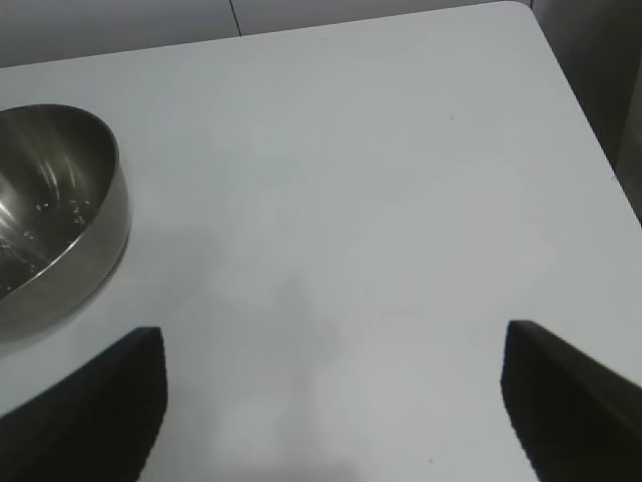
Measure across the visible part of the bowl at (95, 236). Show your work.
Physical size ≈ 18.6 cm
Edges: (65, 105), (65, 318)
Apparent size = 318 - 105 = 213 px
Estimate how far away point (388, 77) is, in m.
0.551
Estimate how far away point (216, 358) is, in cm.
37.2
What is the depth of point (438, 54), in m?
0.564
